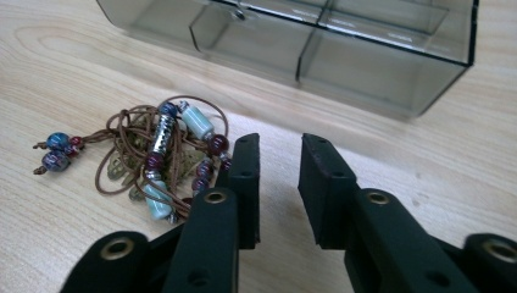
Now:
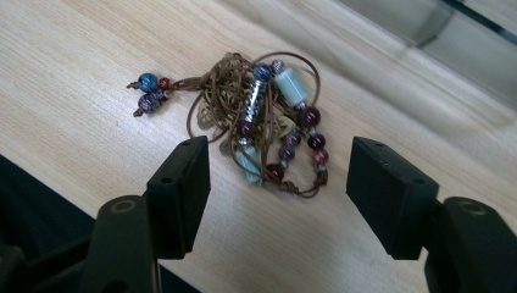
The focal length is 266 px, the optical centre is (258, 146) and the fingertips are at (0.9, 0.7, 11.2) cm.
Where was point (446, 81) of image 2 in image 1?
[334, 106]
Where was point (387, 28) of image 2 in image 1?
[276, 79]
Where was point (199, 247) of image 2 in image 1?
out of view
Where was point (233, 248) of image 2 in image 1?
out of view
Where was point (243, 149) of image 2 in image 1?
[150, 181]
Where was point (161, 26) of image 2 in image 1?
[83, 100]
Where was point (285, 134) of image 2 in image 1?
[197, 165]
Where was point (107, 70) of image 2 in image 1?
[19, 141]
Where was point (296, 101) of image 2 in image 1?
[203, 132]
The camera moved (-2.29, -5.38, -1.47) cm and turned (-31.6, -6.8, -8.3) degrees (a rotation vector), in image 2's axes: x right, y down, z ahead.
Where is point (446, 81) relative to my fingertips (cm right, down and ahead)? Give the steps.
Same point in image 1: (334, 106)
Lens distortion: small
With the camera's turn undone = (334, 106) rotated by (31.6, 6.8, 8.3) degrees = (418, -65)
Shift in y = -65 - 81 = -146 px
Pixels from centre = -65 - 146 = -211 px
Depth = (focal length × move down - pixels from centre × move ahead) / shift = (266 × (-5.38) - (-211) × (-1.47)) / (-146) = (-1431.08 - 310.17) / (-146) = -1741.25 / (-146) = 11.9 cm
Right of the camera = (x - centre x) × depth / focal length = (446 - 258) × 11.9 / 266 = 8.4 cm
Down from the camera = (y - centre y) × depth / focal length = (81 - 146) × 11.9 / 266 = -2.9 cm
From the fingertips = (right, down, depth) - fingertips = (8.4, -2.9, 11.9) - (0.9, 0.7, 11.2) = (7.5, -3.6, 0.7) cm
Between the fingers? no
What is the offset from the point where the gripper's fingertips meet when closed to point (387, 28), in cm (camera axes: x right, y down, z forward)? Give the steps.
Same point in image 1: (276, 79)
Lens distortion: small
With the camera's turn undone = (276, 79) rotated by (31.6, 6.8, 8.3) degrees = (350, -122)
Shift in y = -122 - 28 = -150 px
Pixels from centre = -122 - 146 = -268 px
Depth = (focal length × move down - pixels from centre × move ahead) / shift = (266 × (-5.38) - (-268) × (-1.47)) / (-150) = (-1431.08 - 393.96) / (-150) = -1825.04 / (-150) = 12.2 cm
Right of the camera = (x - centre x) × depth / focal length = (387 - 258) × 12.2 / 266 = 5.9 cm
Down from the camera = (y - centre y) × depth / focal length = (28 - 146) × 12.2 / 266 = -5.4 cm
From the fingertips = (right, down, depth) - fingertips = (5.9, -5.4, 12.2) - (0.9, 0.7, 11.2) = (5.0, -6.1, 1.0) cm
Between the fingers? no
